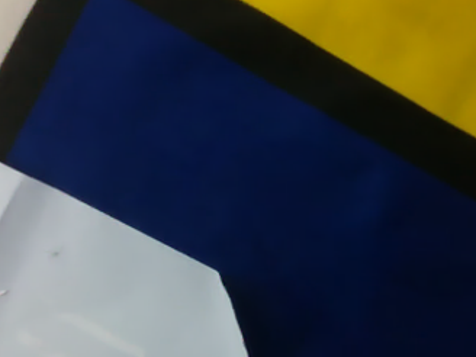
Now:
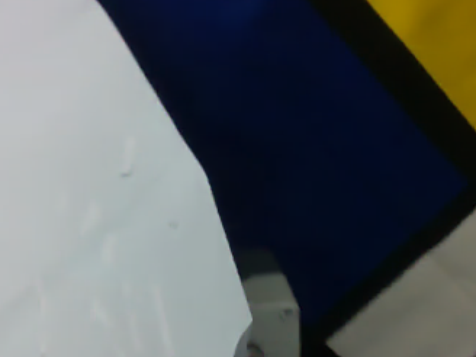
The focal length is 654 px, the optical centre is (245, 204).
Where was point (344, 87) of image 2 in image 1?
out of view
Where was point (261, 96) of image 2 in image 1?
[419, 308]
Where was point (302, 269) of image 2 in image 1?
out of view
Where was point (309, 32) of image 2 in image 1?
[454, 216]
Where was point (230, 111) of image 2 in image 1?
[385, 337]
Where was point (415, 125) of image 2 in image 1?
out of view
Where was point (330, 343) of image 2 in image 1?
out of view
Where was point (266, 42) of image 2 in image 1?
[405, 244]
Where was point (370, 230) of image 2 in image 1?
out of view
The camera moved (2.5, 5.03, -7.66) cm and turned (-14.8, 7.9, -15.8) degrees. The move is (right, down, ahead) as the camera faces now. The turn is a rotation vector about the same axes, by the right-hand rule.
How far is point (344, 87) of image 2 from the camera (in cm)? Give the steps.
Match in image 1: out of view, so can't triangulate
Estimated depth ~ 42.5 cm
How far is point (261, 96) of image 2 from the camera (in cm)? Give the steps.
Match in image 1: (419, 308)
Lens distortion: small
Without the rotation = (419, 308) rotated by (14.8, -7.9, 15.8) degrees = (314, 169)
Disparity in y = 169 - 96 = 73 px
Pixels from centre = 169 - 204 = -35 px
Depth = (focal length * move down - pixels from centre * move ahead) / disparity = (654 * 5.03 - (-35) * (-7.66)) / 73 = (3289.62 - 268.1) / 73 = 3021.52 / 73 = 41.4 cm
